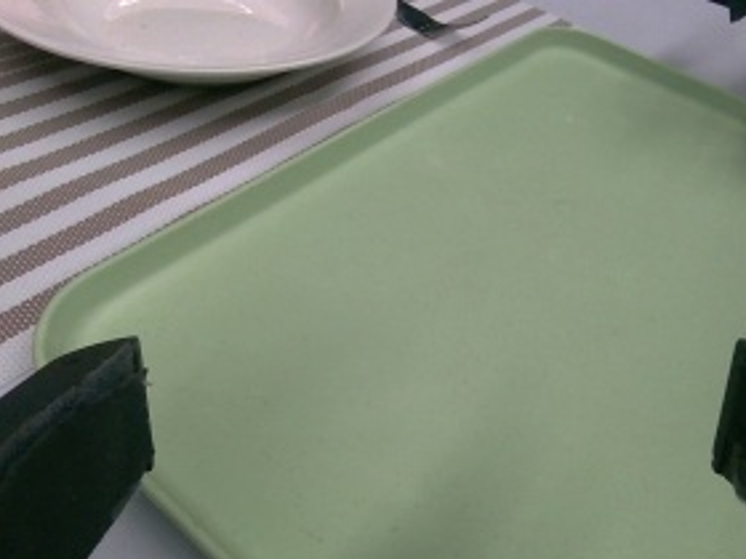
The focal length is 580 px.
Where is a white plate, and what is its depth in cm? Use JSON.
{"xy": [179, 41], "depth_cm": 31.0}
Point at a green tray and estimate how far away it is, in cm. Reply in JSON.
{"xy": [440, 320], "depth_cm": 21.3}
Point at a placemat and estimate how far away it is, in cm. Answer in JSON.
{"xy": [14, 158], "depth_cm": 23.9}
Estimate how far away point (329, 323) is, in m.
0.205
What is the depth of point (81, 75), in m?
0.284
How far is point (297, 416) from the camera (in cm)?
17.9
